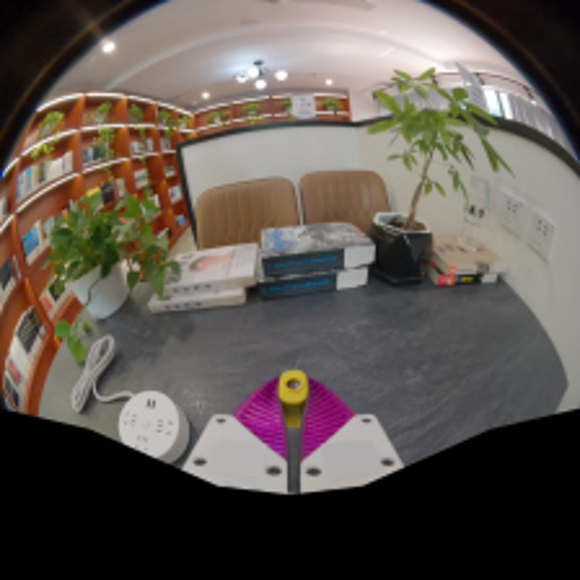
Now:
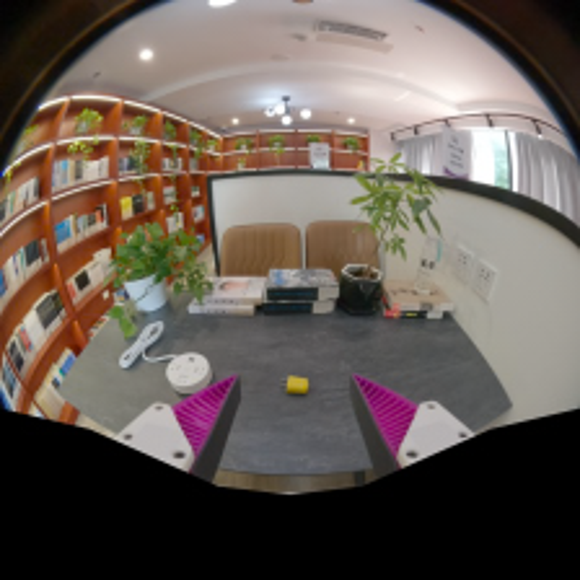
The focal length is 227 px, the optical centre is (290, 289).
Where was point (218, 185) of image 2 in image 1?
[189, 151]
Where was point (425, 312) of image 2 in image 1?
[482, 274]
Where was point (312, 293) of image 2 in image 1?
[334, 259]
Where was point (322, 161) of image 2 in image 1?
[307, 113]
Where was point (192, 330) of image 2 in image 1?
[156, 340]
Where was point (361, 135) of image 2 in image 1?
[340, 97]
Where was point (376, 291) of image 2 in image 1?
[425, 249]
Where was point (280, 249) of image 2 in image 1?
[271, 209]
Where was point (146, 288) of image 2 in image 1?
[89, 288]
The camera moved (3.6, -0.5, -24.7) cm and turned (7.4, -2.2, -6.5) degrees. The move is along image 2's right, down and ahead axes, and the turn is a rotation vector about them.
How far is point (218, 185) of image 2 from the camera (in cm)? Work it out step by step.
Match in image 1: (189, 151)
Lens distortion: too large to triangulate
Depth by eye ~ 149.4 cm
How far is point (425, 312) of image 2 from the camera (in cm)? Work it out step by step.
Match in image 1: (482, 274)
Lens distortion: too large to triangulate
Depth by eye ~ 60.5 cm
